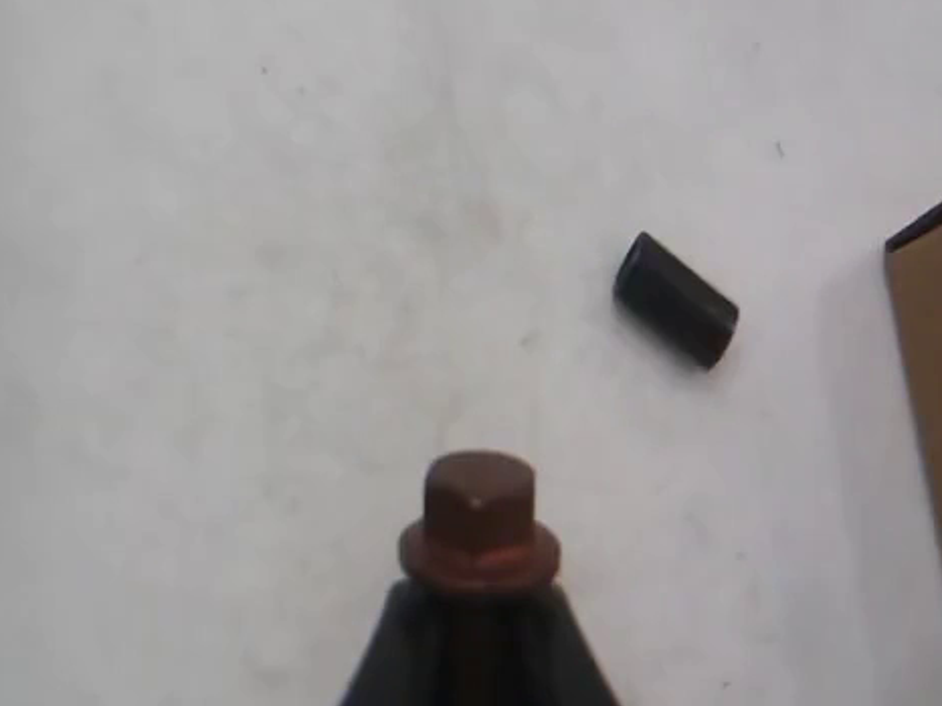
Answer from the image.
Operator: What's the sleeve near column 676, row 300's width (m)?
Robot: 0.019 m.
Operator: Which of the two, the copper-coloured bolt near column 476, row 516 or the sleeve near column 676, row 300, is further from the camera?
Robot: The sleeve.
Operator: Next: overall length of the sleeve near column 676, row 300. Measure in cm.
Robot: 3.5 cm.
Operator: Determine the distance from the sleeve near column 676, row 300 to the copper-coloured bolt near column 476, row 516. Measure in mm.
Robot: 169 mm.
